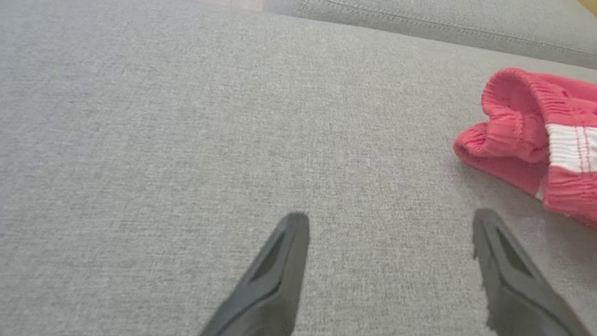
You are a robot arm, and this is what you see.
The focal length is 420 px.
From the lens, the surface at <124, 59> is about 28 centimeters away.
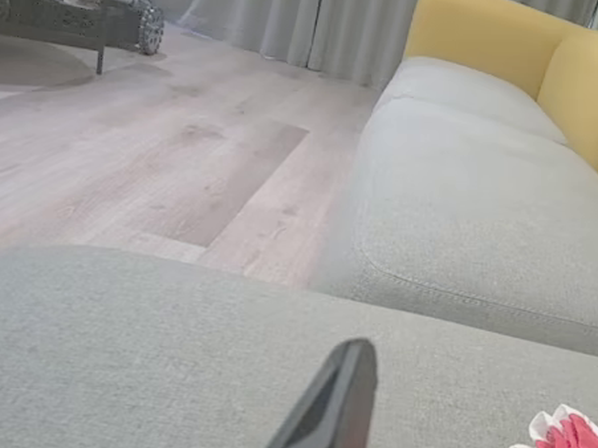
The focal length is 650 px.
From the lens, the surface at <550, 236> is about 77 centimeters away.
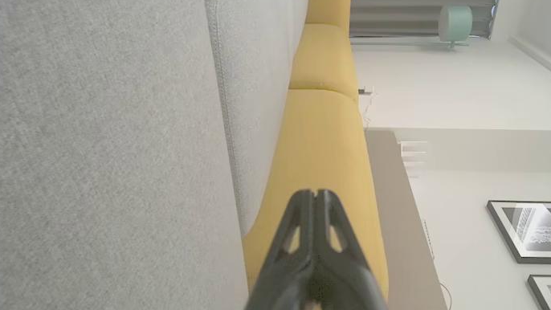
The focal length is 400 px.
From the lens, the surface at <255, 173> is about 83 centimeters away.
